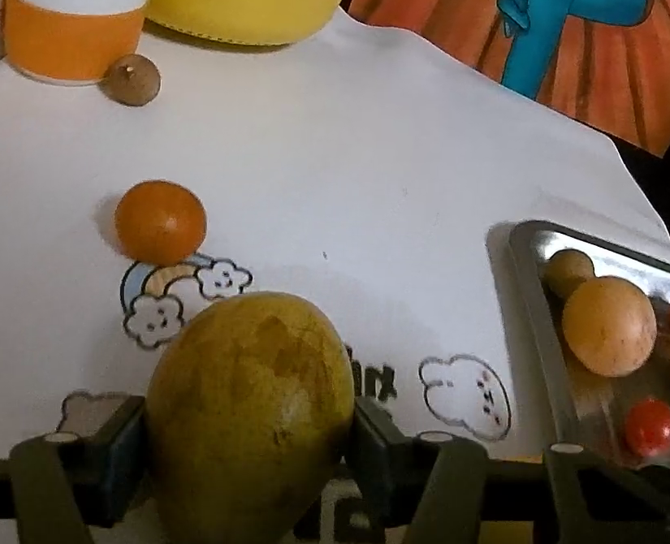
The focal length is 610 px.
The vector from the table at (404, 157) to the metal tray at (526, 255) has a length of 99 mm.
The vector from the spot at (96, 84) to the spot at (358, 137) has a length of 153 mm.
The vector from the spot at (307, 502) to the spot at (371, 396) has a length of 81 mm.
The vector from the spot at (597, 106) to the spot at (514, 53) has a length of 171 mm.
